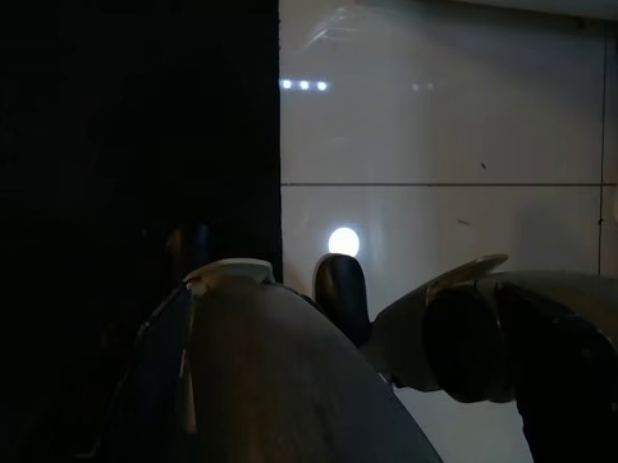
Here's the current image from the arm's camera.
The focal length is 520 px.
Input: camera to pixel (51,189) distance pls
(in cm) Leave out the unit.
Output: 55.8
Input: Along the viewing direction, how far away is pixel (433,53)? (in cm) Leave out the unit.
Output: 67.9
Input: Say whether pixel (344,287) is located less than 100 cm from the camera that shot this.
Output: Yes
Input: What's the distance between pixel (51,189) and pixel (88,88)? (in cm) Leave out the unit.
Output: 11.6
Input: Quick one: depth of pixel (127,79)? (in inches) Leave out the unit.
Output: 22.6
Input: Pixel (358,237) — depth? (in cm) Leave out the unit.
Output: 66.1
